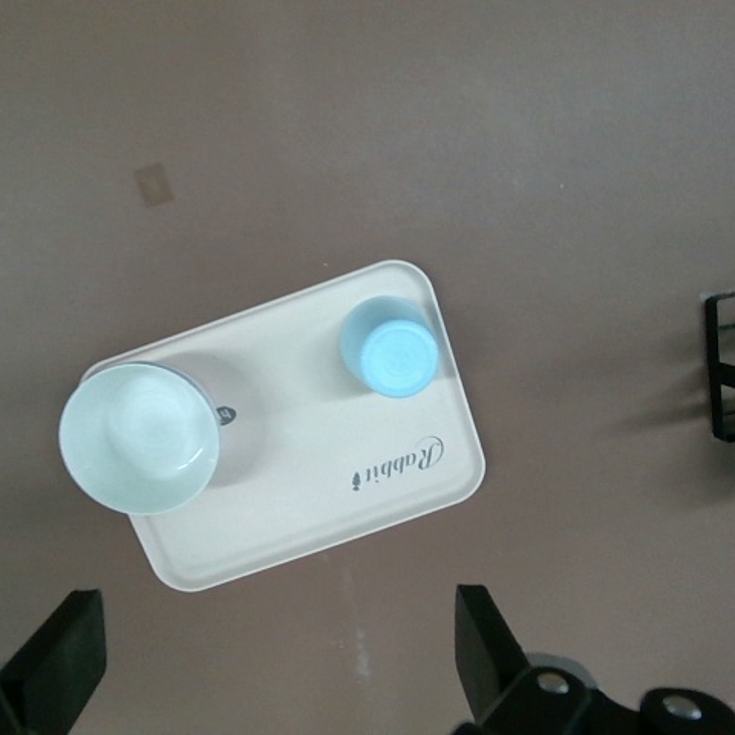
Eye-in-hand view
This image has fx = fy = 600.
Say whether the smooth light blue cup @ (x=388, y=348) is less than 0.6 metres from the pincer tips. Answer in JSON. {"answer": true}
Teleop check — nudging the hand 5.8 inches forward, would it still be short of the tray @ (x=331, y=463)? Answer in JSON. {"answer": true}
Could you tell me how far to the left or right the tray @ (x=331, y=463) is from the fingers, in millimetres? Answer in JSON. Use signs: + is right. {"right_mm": 19}
